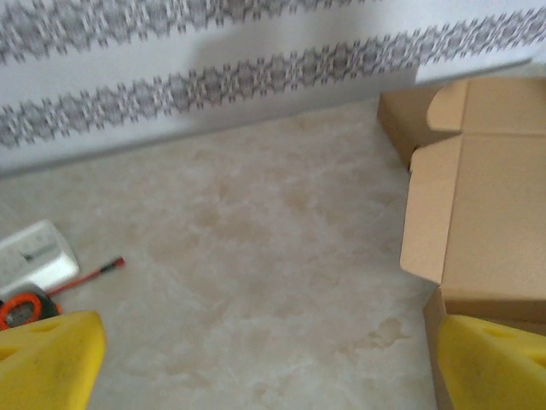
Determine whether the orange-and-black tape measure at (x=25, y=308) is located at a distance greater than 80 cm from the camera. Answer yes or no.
No
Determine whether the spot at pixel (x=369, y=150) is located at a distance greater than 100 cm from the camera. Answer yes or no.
No
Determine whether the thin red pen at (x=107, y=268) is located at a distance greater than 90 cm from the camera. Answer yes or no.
No
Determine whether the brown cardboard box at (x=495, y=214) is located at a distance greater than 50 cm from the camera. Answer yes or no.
No
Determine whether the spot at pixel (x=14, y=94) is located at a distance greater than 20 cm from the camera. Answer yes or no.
Yes
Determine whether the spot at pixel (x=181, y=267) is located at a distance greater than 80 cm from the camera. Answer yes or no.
No
